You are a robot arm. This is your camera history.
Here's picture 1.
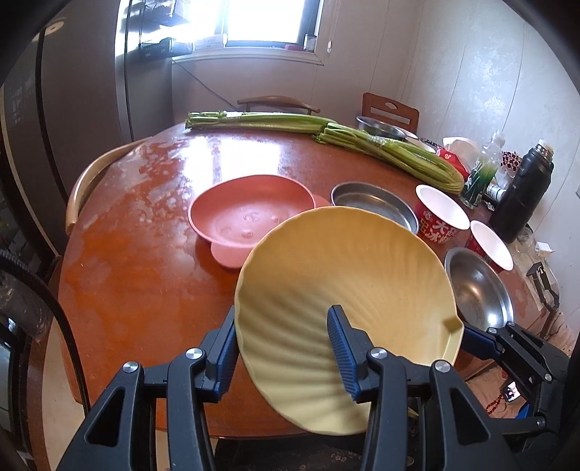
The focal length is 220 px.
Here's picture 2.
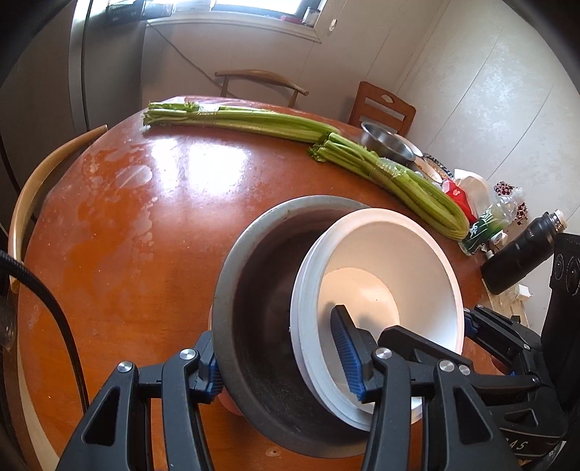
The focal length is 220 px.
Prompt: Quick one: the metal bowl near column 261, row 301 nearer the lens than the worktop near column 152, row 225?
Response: yes

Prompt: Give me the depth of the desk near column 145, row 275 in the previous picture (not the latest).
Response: 7.8 inches

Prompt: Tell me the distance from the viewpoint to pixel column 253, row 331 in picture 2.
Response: 4.1 inches

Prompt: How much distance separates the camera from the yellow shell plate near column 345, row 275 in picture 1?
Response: 5.9 inches

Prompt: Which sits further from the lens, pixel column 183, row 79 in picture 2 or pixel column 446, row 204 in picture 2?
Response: pixel column 183, row 79 in picture 2

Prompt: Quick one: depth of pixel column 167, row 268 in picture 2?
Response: 8.2 inches

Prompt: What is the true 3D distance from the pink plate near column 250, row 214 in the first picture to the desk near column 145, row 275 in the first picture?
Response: 5.8 inches

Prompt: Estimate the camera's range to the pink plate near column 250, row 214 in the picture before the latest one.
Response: 10.8 inches

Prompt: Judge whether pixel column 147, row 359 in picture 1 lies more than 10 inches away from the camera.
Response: no

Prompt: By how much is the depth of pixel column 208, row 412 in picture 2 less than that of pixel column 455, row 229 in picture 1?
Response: 4.4 inches

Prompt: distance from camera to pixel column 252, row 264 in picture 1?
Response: 4.8 inches

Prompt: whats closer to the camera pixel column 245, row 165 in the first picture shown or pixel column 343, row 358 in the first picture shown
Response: pixel column 343, row 358 in the first picture shown

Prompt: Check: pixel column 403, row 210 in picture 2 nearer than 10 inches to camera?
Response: no

